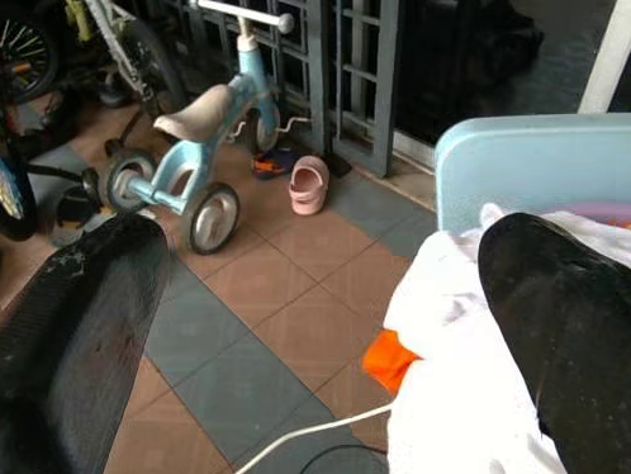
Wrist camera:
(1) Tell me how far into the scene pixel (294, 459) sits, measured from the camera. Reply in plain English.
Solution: The estimated depth of pixel (294, 459) from the camera is 34.2 inches.
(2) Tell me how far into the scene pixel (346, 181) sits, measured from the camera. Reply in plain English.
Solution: The estimated depth of pixel (346, 181) from the camera is 52.4 inches.
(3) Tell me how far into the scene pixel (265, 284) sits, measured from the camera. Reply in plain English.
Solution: The estimated depth of pixel (265, 284) from the camera is 44.0 inches.
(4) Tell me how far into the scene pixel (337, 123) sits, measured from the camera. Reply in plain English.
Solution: The estimated depth of pixel (337, 123) from the camera is 51.2 inches.
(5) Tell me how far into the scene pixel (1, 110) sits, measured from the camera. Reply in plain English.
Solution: The estimated depth of pixel (1, 110) from the camera is 47.2 inches.
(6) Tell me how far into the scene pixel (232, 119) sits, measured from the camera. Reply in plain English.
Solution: The estimated depth of pixel (232, 119) from the camera is 48.1 inches.
